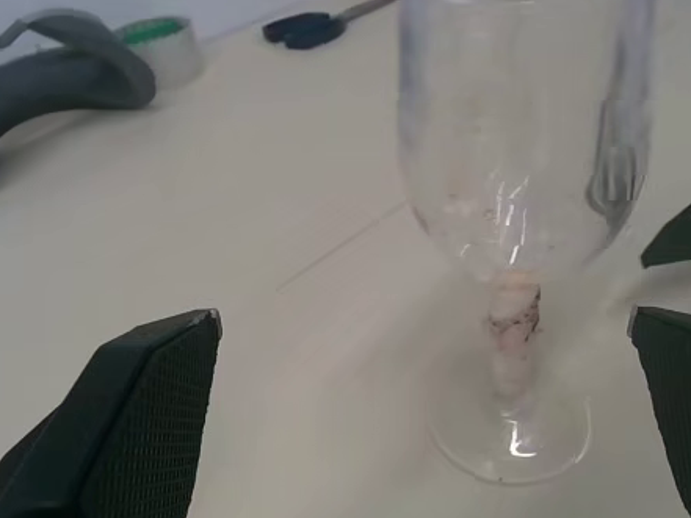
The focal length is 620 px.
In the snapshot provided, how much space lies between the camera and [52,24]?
0.49 meters

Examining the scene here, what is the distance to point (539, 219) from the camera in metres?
0.16

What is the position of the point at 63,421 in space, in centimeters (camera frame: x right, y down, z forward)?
(-3.0, 1.7, 6.6)

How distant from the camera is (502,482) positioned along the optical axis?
0.739 feet

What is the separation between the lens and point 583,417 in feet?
0.79

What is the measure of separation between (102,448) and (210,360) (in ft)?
0.12

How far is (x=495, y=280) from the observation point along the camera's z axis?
0.18 meters

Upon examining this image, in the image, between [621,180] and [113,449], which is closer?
[113,449]

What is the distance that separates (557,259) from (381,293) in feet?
0.52

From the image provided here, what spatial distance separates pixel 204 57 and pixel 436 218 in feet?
1.86

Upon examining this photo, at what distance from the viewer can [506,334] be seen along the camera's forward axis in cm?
21.7

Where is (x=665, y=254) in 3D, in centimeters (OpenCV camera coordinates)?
(14.5, -0.2, 27.1)

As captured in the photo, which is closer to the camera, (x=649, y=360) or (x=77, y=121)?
(x=649, y=360)

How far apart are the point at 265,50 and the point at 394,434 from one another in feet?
1.69

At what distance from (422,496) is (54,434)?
0.19 metres

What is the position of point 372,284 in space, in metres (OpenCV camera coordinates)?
(0.015, 0.014, 0.329)

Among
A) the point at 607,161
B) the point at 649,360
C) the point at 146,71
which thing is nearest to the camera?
the point at 649,360

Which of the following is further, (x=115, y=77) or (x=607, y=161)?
(x=115, y=77)

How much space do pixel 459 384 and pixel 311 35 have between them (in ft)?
1.62

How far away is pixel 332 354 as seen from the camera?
291 millimetres

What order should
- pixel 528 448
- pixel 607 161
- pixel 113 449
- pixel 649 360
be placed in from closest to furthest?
pixel 113 449
pixel 649 360
pixel 607 161
pixel 528 448

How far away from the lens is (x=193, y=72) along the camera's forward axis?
629 millimetres

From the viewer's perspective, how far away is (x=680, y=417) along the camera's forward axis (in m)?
0.09
